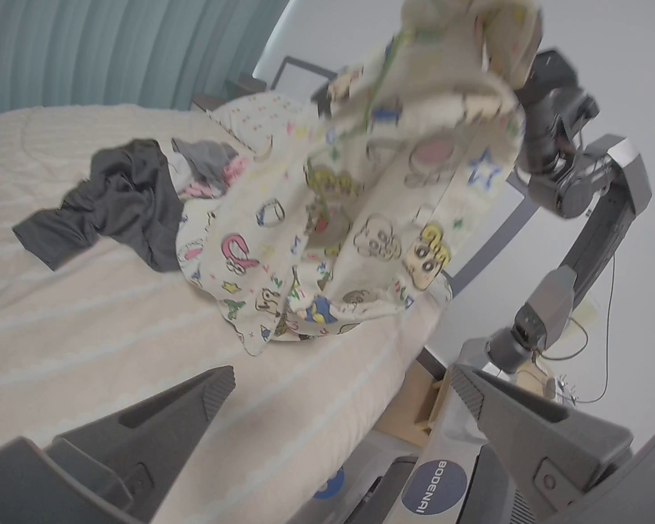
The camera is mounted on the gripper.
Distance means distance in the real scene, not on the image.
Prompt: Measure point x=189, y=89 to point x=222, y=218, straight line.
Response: 1579 millimetres

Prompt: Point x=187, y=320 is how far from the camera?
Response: 311 millimetres

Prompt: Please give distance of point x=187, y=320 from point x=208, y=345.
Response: 51 millimetres

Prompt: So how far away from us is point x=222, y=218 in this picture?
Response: 233 millimetres

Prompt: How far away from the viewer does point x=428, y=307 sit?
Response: 626 millimetres

